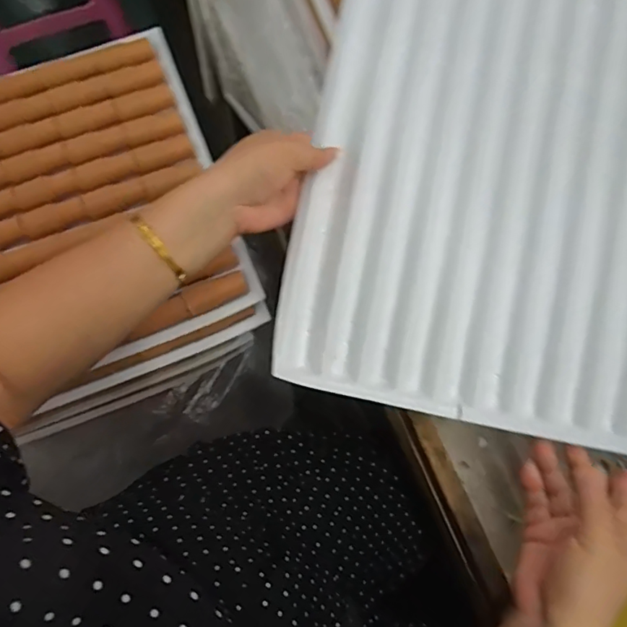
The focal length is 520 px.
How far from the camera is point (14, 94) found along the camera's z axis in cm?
50.5

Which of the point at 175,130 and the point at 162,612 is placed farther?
the point at 175,130

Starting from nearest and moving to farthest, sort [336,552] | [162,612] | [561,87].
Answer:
[162,612] < [561,87] < [336,552]

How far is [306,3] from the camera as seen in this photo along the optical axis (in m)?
0.536

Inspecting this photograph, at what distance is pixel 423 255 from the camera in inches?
16.54

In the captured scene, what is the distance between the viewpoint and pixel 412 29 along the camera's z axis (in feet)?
1.472

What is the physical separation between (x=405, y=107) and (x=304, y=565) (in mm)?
380

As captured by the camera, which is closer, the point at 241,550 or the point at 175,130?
the point at 241,550

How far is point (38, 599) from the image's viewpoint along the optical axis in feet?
0.524

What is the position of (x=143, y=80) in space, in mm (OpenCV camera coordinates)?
(-170, -229, 519)

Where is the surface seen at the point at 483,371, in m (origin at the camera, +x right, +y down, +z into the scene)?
(0.131, 0.047, 0.405)

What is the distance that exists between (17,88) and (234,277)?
0.289 m

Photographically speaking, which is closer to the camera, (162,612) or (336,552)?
(162,612)

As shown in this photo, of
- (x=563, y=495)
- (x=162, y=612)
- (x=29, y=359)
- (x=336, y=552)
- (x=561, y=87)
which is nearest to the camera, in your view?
(x=162, y=612)

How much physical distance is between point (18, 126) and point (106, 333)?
26.6 cm

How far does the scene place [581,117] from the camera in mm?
444

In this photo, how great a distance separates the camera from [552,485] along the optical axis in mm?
390

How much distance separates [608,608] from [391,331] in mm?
226

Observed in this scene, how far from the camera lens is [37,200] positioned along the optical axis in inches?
18.67

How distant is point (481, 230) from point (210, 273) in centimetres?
23.6

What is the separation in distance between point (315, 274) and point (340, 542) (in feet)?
0.918

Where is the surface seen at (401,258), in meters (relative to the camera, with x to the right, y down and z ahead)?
(0.069, -0.042, 0.419)

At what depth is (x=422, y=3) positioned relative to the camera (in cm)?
45.3
